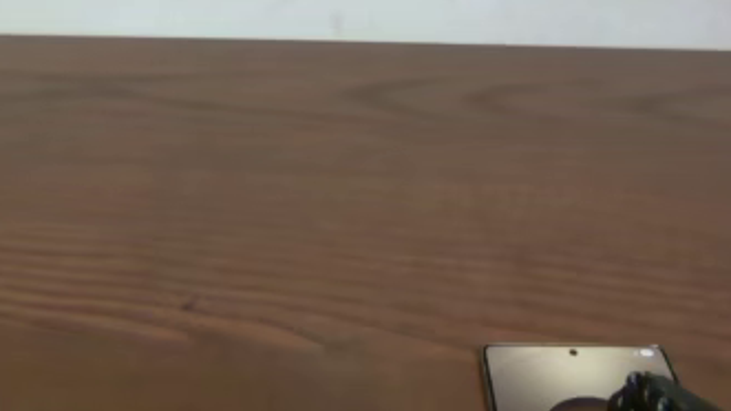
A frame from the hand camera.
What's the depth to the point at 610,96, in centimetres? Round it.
53cm
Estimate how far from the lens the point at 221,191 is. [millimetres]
424mm
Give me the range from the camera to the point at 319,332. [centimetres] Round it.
33cm
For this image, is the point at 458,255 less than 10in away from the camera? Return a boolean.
false
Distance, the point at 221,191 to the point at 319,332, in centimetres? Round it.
13cm
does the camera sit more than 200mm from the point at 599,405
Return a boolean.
true
